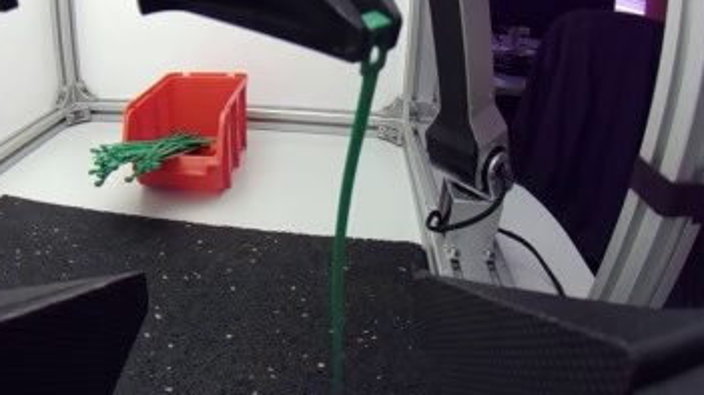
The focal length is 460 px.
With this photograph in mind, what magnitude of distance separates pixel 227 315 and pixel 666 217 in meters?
0.360

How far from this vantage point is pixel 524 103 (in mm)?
1024

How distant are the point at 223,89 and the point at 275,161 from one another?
149mm

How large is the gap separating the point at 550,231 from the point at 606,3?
154.1cm

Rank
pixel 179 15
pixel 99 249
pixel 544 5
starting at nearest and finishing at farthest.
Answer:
pixel 99 249 < pixel 179 15 < pixel 544 5

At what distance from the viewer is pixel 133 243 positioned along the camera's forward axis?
18.75 inches

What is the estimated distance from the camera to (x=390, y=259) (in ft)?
1.654

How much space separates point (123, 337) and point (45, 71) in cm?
91.3

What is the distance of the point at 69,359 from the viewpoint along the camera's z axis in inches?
2.52

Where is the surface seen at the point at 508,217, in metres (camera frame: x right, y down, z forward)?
(0.223, 0.031, 0.621)

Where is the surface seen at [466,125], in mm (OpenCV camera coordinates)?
(112, -68, 428)

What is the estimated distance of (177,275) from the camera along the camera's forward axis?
44.0 cm

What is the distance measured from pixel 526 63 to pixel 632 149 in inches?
28.18

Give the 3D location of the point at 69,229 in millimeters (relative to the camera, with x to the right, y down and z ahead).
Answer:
(-342, 45, 479)

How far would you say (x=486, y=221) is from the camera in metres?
0.469

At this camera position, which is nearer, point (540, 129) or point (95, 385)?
point (95, 385)

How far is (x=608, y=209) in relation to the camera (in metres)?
1.065

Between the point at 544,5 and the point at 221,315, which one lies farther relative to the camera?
the point at 544,5

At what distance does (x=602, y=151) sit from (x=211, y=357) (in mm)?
1021

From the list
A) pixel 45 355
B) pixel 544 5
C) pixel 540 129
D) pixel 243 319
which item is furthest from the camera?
pixel 544 5

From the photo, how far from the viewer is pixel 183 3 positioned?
126 millimetres

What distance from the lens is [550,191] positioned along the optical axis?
106.1 centimetres

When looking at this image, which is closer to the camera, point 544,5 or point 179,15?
point 179,15
